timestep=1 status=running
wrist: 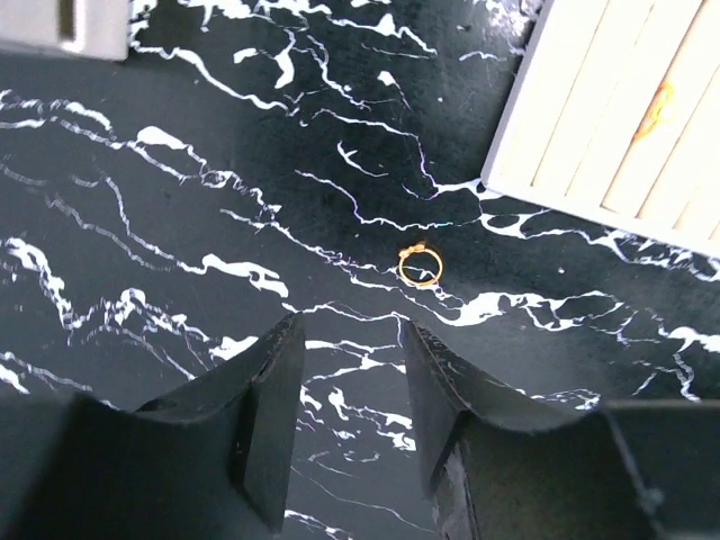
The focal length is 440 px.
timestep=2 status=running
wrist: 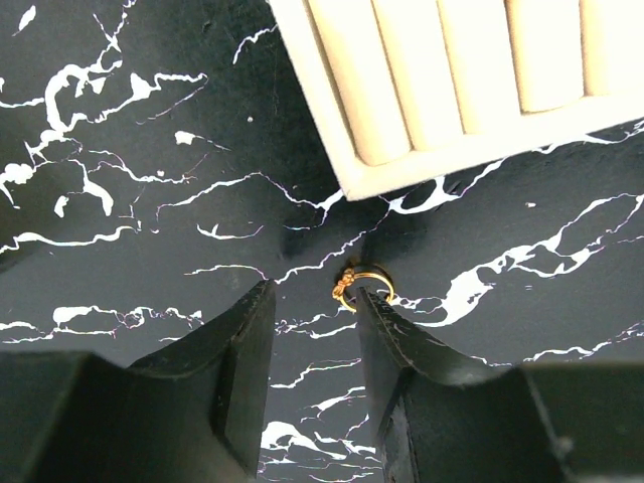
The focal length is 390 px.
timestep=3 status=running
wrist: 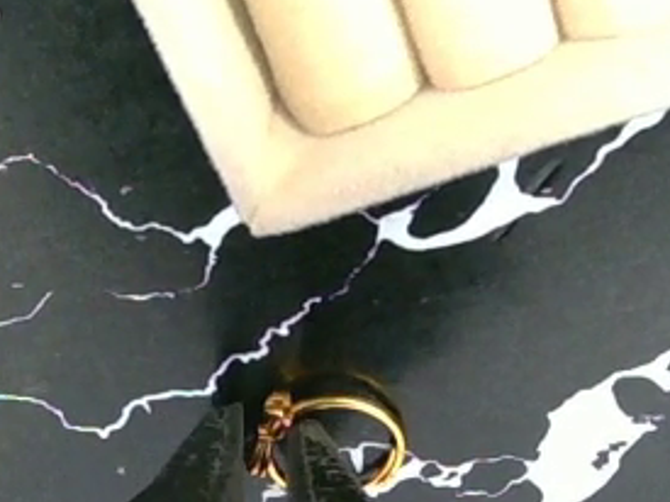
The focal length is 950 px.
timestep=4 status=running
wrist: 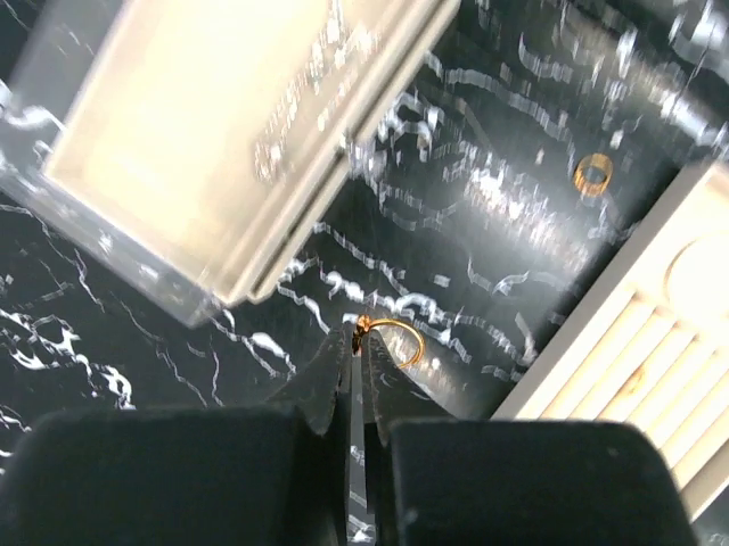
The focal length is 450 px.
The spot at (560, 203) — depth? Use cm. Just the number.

29.1

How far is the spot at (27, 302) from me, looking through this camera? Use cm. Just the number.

33.9

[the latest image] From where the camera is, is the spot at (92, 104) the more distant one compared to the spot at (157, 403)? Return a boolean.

False

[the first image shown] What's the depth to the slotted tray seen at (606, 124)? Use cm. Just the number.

17.5

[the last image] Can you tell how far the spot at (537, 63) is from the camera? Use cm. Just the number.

28.0

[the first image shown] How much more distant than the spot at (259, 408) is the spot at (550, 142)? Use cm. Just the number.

9.6

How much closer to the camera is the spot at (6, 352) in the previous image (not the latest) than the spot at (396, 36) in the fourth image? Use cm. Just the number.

8.5

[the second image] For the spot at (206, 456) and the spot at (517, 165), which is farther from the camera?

spot at (517, 165)

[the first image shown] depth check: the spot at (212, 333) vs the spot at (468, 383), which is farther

spot at (212, 333)

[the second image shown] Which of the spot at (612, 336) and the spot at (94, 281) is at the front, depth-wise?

spot at (612, 336)

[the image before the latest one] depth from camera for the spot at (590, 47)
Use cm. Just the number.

10.2

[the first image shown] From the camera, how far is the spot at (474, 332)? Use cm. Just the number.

23.4

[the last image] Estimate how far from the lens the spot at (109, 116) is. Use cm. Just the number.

26.5

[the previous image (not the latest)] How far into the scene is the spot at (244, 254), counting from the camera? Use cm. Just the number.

13.4

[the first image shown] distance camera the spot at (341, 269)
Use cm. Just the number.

23.5

